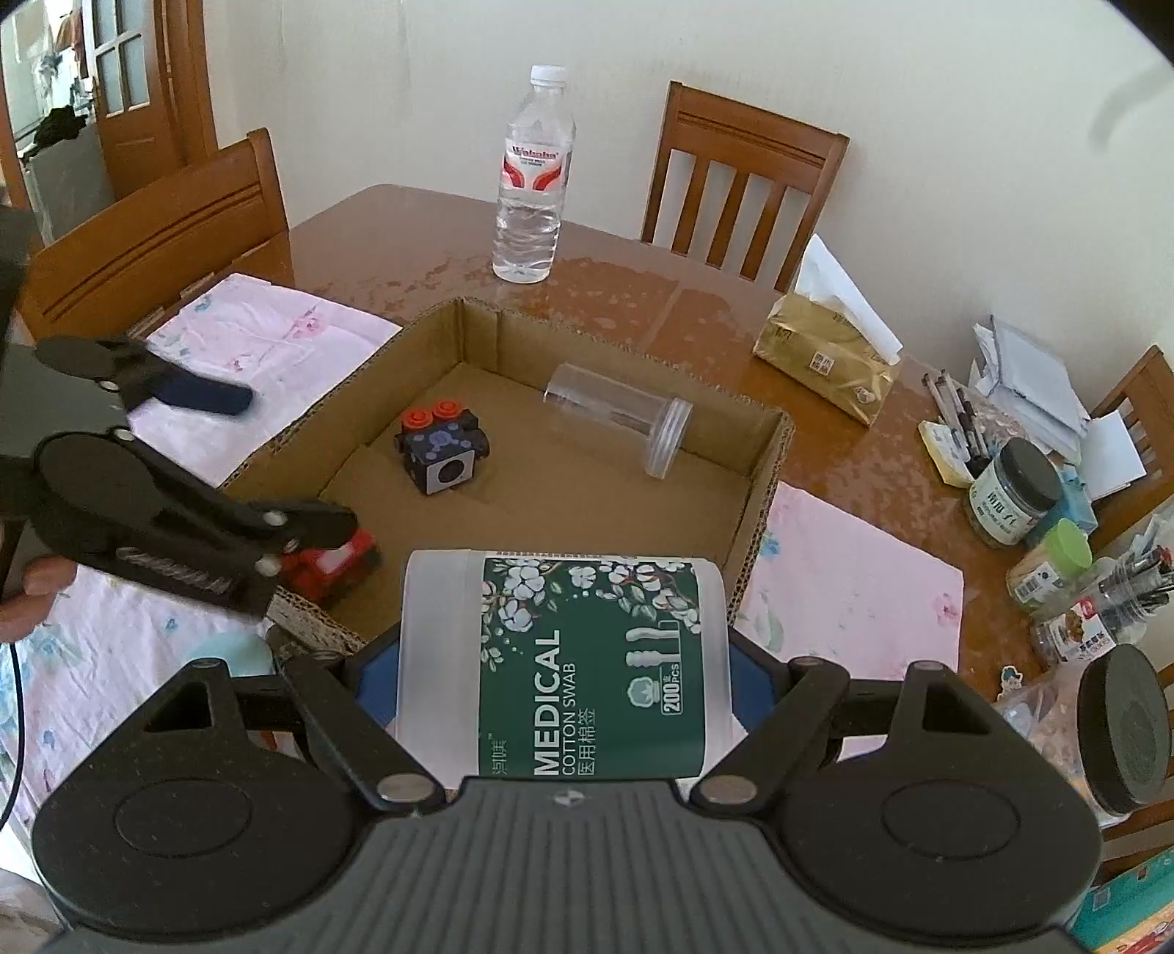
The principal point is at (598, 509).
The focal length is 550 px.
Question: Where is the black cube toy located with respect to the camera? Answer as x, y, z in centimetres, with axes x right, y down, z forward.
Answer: (-7.5, -3.2, 30.7)

